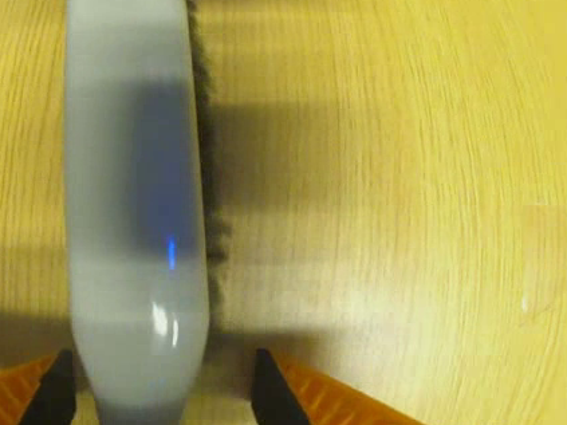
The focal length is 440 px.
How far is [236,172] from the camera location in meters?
0.162

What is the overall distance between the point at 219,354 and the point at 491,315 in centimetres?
11.9

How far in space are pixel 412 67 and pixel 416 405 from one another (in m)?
0.163

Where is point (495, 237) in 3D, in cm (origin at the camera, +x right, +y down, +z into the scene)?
(9.5, 1.4, 17.4)

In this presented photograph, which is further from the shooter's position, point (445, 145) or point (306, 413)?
point (445, 145)

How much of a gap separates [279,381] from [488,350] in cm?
10.3

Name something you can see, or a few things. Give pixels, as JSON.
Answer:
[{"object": "small broom", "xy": [134, 160]}]

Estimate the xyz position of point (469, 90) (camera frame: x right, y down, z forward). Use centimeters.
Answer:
(9.1, -6.0, 18.0)

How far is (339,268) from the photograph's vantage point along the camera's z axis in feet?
0.534

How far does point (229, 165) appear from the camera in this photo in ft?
0.531

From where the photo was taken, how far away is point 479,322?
16.9 centimetres

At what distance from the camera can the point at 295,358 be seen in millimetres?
157

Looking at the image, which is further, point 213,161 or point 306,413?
point 213,161

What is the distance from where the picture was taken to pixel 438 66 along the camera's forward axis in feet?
0.589

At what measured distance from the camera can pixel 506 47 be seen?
18.8 centimetres

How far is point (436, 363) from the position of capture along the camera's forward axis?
0.542 feet

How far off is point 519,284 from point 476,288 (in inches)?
1.02
